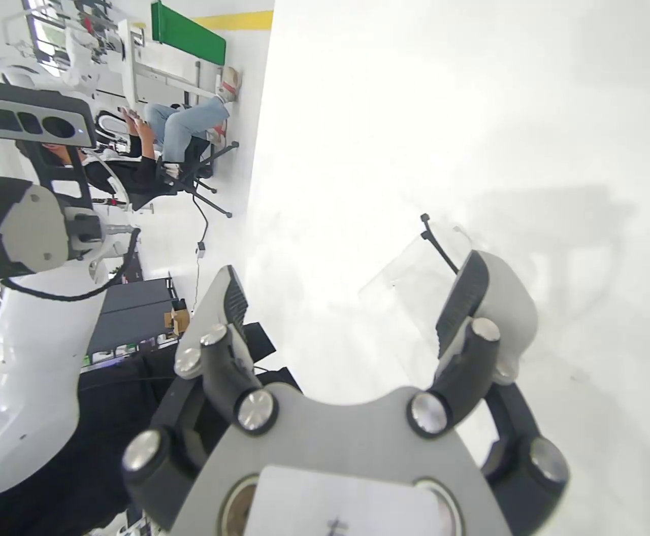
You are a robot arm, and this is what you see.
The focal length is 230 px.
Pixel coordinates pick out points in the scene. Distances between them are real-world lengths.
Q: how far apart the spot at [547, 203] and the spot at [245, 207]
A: 217.3 cm
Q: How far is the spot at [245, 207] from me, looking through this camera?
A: 202.2 cm
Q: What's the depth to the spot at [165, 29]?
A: 166.9 cm
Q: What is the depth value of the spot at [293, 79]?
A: 29.5 cm
